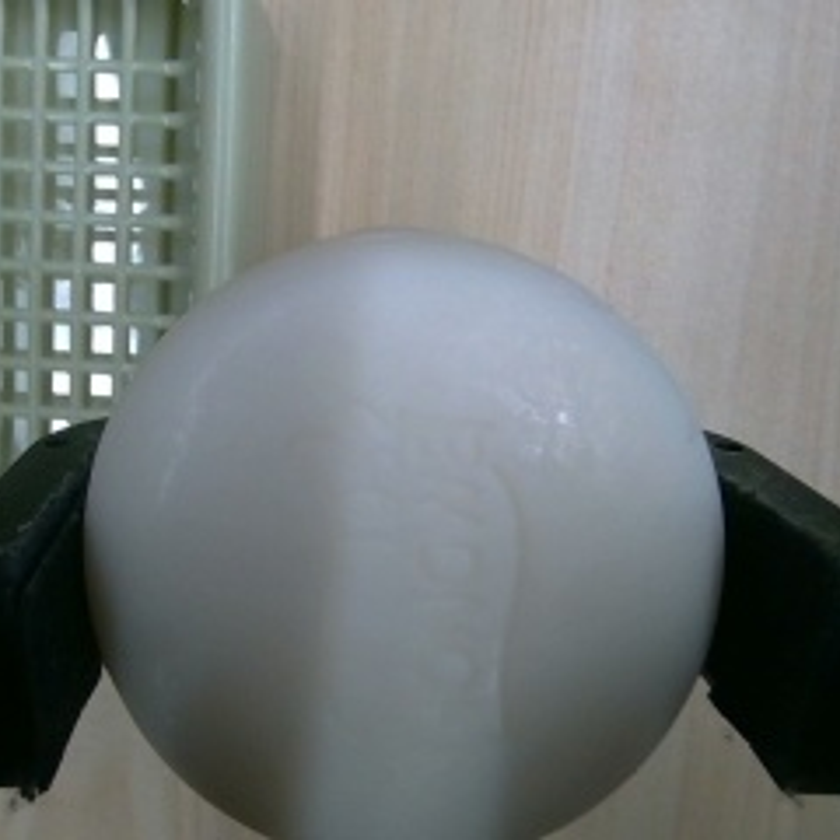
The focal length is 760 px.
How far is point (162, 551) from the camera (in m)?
0.072
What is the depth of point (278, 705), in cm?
7.1
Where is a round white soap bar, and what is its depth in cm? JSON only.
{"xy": [404, 516], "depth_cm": 6.7}
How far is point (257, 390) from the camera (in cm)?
6.9
